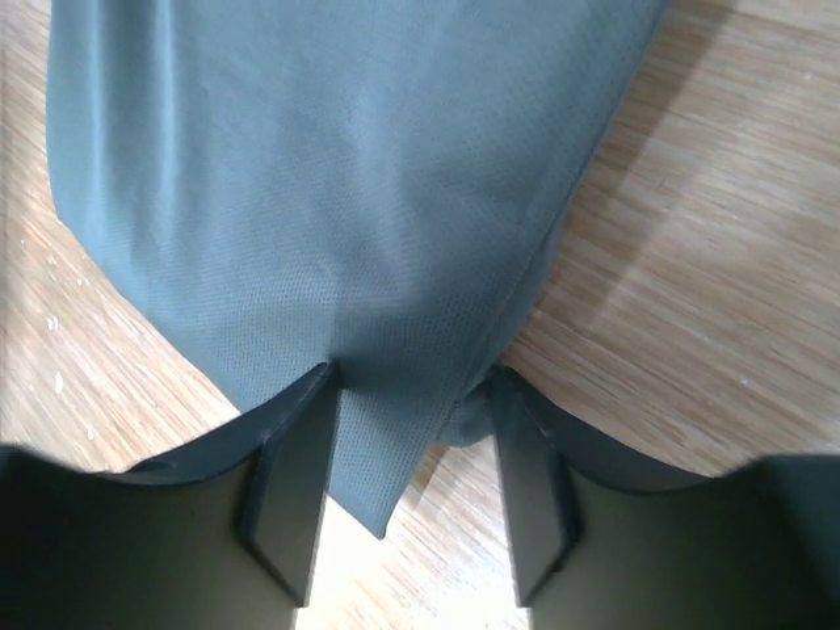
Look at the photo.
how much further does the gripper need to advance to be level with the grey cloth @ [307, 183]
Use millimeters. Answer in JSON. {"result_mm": 56}
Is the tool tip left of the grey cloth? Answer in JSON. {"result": false}
